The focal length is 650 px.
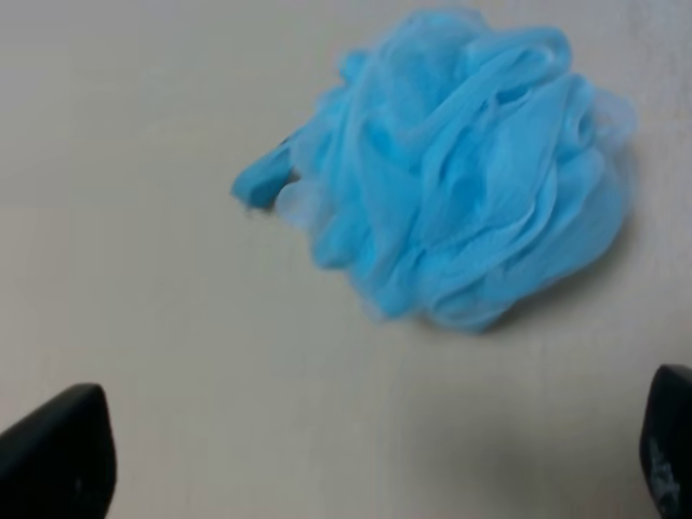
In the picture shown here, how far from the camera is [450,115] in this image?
0.231 metres

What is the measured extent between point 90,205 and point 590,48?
0.267 m

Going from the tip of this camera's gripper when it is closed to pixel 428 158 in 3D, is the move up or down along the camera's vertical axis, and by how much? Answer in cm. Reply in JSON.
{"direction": "up", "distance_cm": 6.7}

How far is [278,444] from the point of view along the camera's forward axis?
327 millimetres

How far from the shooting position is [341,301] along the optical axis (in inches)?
13.10

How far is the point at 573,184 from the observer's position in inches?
9.64

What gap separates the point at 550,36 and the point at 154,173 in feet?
0.651

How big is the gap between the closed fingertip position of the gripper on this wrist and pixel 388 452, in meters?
0.214

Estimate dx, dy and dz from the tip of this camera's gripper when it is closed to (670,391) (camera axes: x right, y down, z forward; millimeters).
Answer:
(51, -8, -11)

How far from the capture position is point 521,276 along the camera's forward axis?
0.256 metres

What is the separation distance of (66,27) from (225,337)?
0.580 ft

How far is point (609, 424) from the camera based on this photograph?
329 millimetres

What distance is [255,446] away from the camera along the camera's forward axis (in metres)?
0.326

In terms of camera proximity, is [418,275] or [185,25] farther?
[185,25]

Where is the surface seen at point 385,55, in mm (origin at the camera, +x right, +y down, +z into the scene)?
(12, -76, 242)

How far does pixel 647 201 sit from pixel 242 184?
0.676 ft

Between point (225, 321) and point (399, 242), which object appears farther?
point (225, 321)

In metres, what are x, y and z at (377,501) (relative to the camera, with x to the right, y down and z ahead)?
(0.013, 0.117, 0.325)

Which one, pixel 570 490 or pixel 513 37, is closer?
pixel 513 37

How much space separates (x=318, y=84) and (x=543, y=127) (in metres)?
0.138

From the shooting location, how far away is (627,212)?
13.28 inches

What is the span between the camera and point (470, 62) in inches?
9.39

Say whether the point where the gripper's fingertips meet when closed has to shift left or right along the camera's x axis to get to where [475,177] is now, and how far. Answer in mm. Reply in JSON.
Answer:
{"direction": "right", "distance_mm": 41}

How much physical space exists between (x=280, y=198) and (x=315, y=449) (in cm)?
12.8

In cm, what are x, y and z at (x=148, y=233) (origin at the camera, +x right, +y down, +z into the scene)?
(-10.3, -1.5, 33.3)
